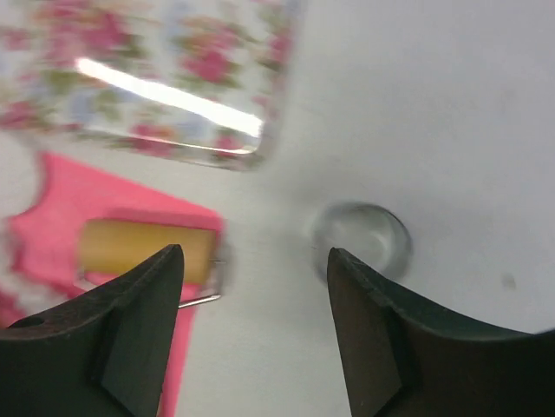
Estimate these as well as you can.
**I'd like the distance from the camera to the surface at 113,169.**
roughly 28.4 centimeters

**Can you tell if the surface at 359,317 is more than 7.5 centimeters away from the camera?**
yes

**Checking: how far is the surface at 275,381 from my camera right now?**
roughly 31.4 centimeters

